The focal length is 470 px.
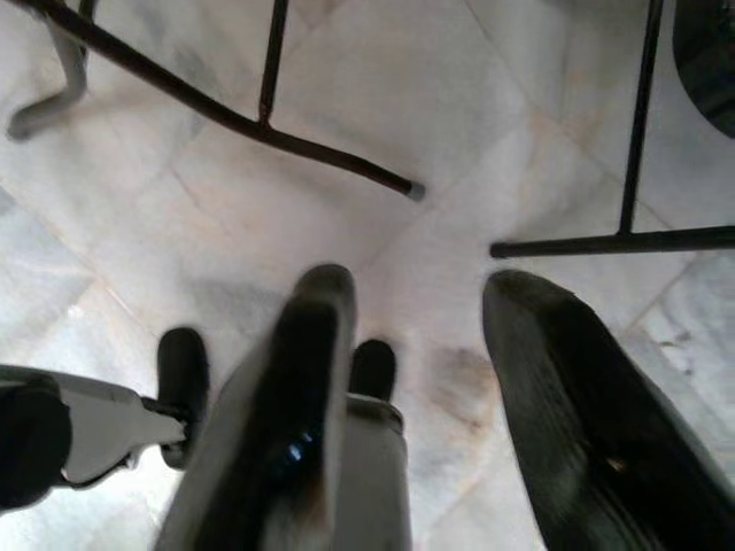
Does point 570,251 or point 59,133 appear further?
point 59,133

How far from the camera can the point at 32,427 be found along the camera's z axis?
1.100 ft

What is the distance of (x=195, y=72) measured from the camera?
0.70 m

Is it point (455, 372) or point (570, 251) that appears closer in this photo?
point (570, 251)

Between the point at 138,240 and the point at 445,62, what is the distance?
20.87 inches

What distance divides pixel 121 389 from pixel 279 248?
292mm

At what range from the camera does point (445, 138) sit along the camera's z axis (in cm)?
67.9

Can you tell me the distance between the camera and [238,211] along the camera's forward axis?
681 millimetres

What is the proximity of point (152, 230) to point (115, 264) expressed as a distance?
75 millimetres

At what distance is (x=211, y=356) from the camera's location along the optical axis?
66.4 cm

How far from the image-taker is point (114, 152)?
0.70 m

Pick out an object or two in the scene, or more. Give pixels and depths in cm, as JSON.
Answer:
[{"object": "pale tiled floor", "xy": [379, 150], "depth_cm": 68.1}, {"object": "black metal table legs", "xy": [267, 130], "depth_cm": 54.0}]

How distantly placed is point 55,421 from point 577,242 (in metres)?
0.53

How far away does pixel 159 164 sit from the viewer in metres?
0.69

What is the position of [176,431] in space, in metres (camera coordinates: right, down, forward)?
(-0.218, 0.179, 0.525)

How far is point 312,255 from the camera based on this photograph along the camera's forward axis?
2.199 ft

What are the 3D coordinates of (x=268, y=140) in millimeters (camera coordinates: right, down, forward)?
(-117, -157, 543)
